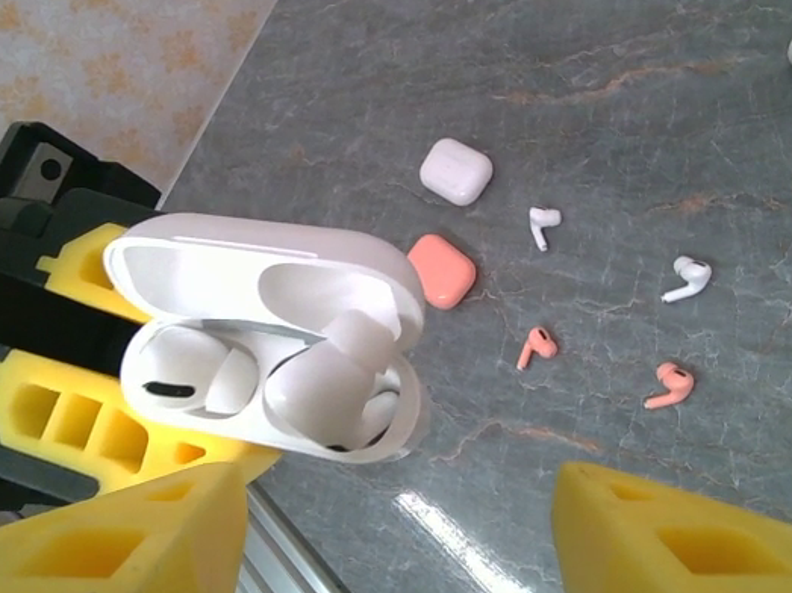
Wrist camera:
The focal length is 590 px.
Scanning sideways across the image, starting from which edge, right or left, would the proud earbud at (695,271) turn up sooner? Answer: right
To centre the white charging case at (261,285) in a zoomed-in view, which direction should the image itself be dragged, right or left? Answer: right
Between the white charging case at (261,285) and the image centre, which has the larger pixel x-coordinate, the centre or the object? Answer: the centre
